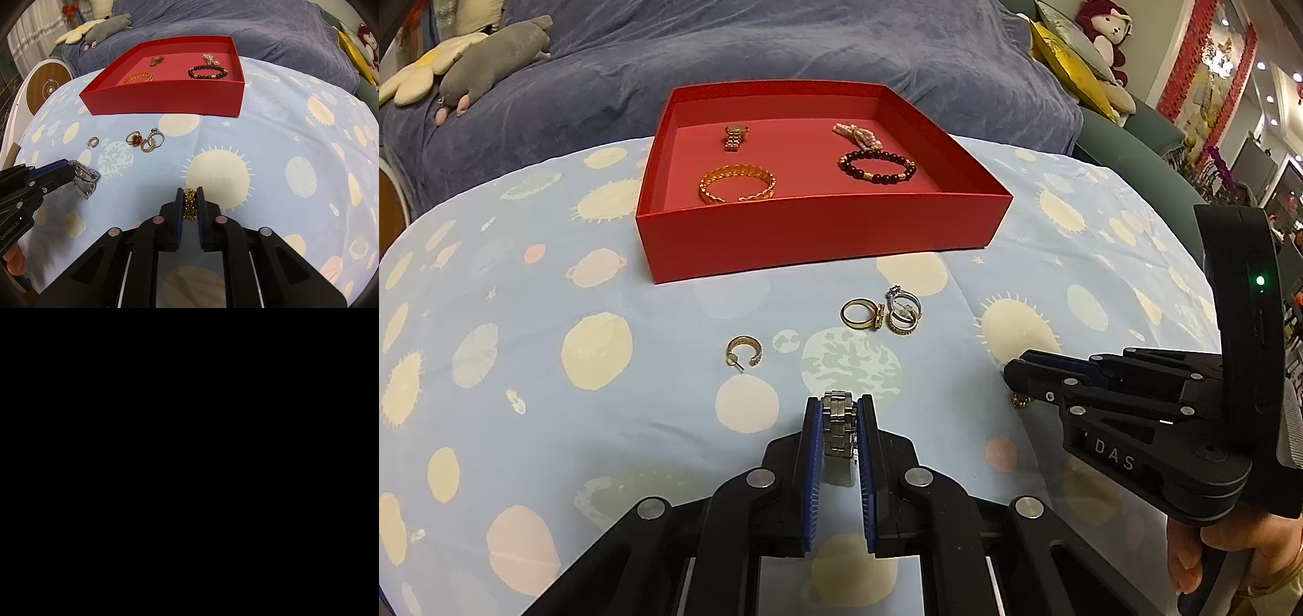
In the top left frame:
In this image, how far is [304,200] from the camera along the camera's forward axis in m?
0.108

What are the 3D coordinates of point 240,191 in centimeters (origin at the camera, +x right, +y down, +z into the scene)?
(4.6, 3.4, 12.4)

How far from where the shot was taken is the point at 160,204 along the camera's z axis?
0.125 meters

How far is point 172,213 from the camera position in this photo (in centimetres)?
8.7

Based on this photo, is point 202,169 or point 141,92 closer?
point 202,169

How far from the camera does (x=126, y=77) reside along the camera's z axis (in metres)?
0.271

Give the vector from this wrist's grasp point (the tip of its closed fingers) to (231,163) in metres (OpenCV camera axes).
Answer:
(0.040, -0.027, 0.011)

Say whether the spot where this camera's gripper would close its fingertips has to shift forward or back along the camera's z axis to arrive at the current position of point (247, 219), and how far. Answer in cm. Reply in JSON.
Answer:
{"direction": "back", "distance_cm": 2.0}

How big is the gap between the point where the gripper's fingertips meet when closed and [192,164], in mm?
30

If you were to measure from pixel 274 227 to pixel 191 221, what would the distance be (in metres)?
0.074

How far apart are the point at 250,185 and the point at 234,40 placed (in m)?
0.741

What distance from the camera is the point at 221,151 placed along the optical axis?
0.148 metres

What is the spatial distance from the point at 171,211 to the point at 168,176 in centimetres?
5.2

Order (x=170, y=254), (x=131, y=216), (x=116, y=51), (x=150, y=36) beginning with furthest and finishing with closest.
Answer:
1. (x=116, y=51)
2. (x=150, y=36)
3. (x=131, y=216)
4. (x=170, y=254)

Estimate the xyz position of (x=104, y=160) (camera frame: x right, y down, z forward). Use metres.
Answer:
(-0.103, 0.008, 0.156)

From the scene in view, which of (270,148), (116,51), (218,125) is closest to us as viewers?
(270,148)

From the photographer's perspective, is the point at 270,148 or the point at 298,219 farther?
the point at 270,148

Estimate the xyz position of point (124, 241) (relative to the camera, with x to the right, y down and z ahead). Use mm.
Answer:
(-36, 48, 65)

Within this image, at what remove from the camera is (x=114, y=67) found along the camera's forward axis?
23.5 cm

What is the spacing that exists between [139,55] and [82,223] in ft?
1.278

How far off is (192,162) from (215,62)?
0.734 feet

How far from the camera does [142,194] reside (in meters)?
0.131

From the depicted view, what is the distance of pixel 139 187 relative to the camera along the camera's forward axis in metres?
0.135

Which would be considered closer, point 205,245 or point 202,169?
point 205,245

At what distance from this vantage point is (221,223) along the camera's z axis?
0.074m

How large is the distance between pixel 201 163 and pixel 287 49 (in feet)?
2.681

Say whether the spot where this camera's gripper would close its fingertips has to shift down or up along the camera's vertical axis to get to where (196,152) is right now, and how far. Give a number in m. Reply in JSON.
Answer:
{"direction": "up", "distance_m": 0.038}
